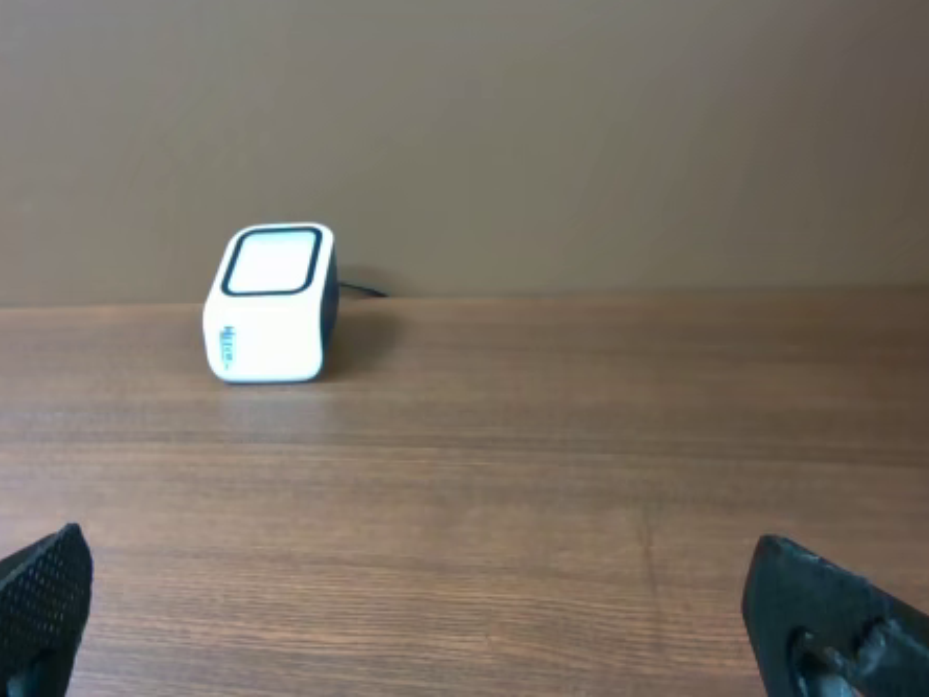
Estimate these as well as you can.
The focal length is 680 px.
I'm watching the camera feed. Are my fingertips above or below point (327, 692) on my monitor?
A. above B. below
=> A.
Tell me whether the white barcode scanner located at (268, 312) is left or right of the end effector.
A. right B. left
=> B.
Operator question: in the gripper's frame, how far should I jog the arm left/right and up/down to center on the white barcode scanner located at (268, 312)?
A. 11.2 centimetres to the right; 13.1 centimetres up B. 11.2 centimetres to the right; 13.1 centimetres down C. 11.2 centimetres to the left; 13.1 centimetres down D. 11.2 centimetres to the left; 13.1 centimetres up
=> C.
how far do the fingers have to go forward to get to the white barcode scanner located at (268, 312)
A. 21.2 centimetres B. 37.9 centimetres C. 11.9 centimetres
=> B.
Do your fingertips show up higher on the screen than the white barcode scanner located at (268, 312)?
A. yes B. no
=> B.
